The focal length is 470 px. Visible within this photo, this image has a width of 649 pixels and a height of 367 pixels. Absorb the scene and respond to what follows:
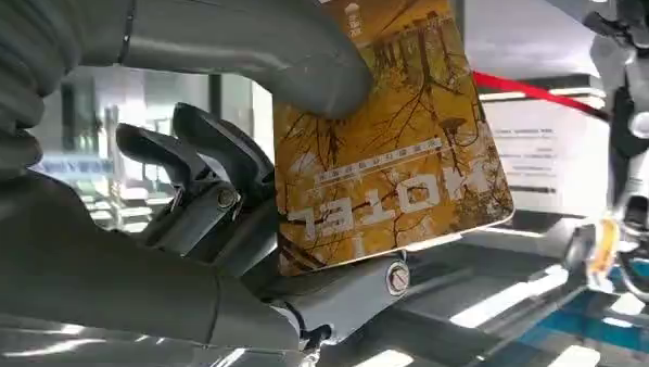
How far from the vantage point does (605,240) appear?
5.378ft

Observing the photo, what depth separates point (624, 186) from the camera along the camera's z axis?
1.424 meters

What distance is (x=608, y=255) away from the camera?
164.1 centimetres

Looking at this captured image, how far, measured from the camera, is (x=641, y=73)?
1.357 meters
